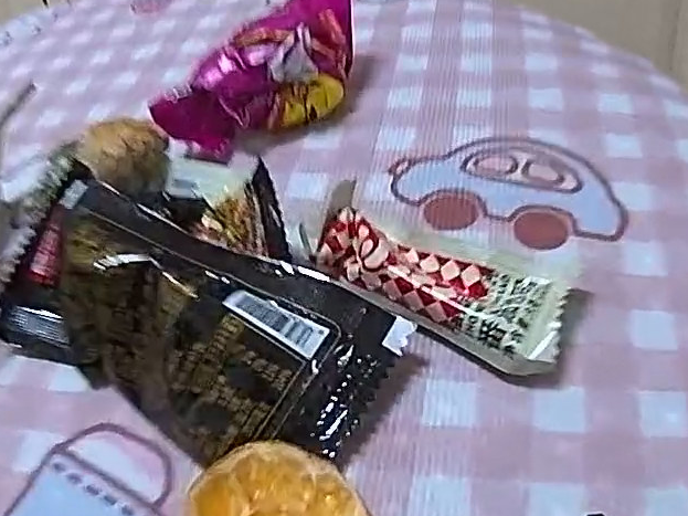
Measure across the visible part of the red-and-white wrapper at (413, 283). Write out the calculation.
Actual size ≈ 6.1 cm
Edge pixels: (315, 248), (561, 337)
Size in pixels = √((561 − 315)² + (337 − 248)²) = 262 px
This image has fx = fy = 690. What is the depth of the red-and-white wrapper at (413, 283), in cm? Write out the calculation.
Distance from the camera = focal length × actual size / size in pixels = 690 × 6.1 / 262 = 16.1 cm
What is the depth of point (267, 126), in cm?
20.8
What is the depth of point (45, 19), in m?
0.32
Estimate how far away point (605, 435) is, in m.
0.14
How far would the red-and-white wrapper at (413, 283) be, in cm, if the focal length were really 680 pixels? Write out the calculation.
Distance from the camera = focal length × actual size / size in pixels = 680 × 6.1 / 262 = 15.8 cm
